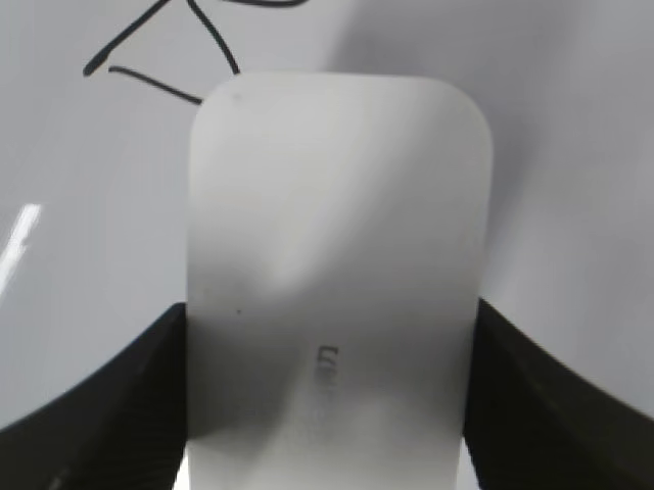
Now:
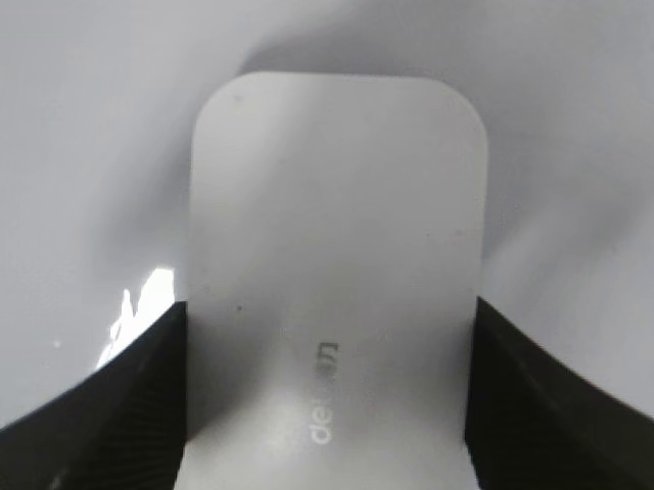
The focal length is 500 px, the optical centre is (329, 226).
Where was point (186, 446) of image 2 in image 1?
moved
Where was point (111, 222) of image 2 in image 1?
[291, 46]
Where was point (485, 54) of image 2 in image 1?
out of view
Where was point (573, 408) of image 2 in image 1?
on the gripper
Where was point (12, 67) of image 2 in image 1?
out of view
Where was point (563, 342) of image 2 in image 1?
out of view
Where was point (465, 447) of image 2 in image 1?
moved
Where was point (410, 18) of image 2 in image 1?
out of view
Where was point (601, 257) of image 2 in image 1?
out of view
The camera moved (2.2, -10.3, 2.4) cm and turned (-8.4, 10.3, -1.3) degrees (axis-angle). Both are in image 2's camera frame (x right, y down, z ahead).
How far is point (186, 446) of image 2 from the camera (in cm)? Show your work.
Match in image 1: it moved, so can't triangulate
Estimated depth ≈ 10.6 cm
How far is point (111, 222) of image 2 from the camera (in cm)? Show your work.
Match in image 1: (291, 46)
Lens distortion: small
With the camera's turn undone = (291, 46) rotated by (8.4, -10.3, 1.3) degrees = (198, -52)
Shift in y = -52 − 222 = -274 px
Pixels from centre = -52 − 226 = -278 px
Depth = (focal length × move down − pixels from centre × move ahead) / shift = (500 × (-10.3) − (-278) × 2.4) / (-274) = (-5150 − (-667.2)) / (-274) = -4482.8 / (-274) = 16.4 cm
